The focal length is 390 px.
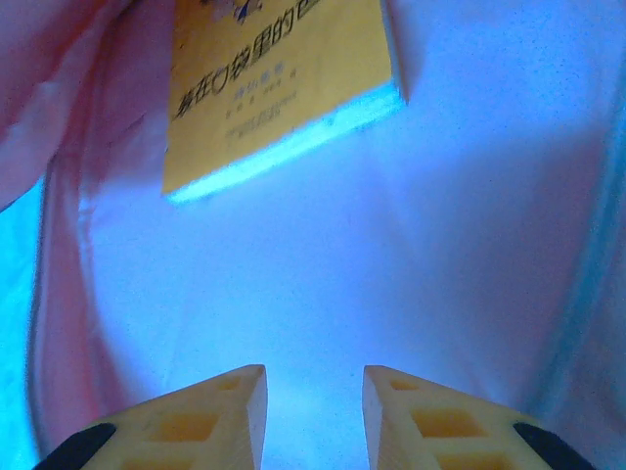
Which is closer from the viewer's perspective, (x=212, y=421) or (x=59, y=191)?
(x=212, y=421)

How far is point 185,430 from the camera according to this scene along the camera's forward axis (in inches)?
2.79

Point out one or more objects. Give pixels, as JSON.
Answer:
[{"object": "yellow book", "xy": [279, 82]}]

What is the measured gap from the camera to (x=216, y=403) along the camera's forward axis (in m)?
0.071

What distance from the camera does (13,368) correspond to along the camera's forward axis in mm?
329

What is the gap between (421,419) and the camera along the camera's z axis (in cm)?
7.0

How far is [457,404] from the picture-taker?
7.1 cm

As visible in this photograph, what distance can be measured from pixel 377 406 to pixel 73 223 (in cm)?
25.8

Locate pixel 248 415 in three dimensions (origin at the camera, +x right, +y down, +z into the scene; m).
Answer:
(-0.012, 0.032, 0.069)

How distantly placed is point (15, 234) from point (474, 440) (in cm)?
46.3

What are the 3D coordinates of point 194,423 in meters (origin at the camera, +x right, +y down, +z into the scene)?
(-0.022, 0.034, 0.071)

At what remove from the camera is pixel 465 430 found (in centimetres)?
6.9

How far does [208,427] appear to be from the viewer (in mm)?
71

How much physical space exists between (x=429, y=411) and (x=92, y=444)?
57 millimetres

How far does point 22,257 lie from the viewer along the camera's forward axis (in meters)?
0.367
